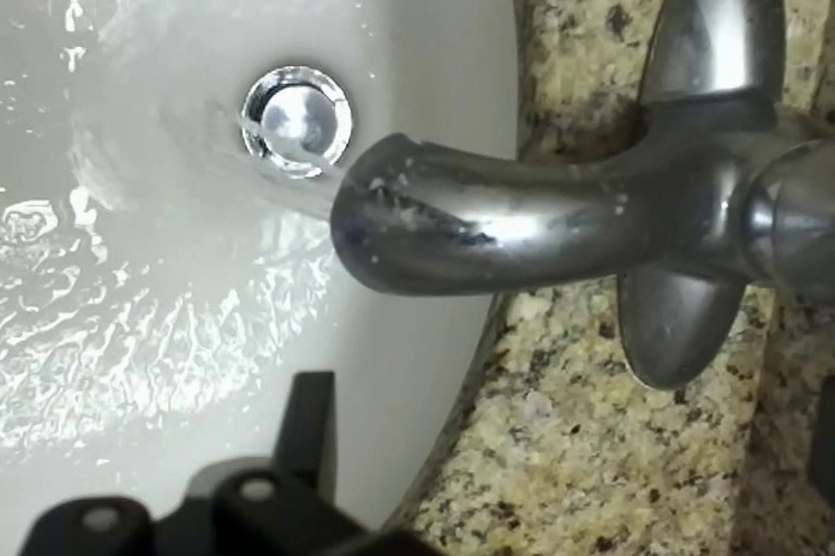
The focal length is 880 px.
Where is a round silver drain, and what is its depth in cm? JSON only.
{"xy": [297, 113], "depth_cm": 41.7}
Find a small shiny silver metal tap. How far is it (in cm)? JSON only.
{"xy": [739, 201], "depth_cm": 24.8}
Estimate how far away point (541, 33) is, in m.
0.28
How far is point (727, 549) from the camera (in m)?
0.38
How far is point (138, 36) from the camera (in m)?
0.38
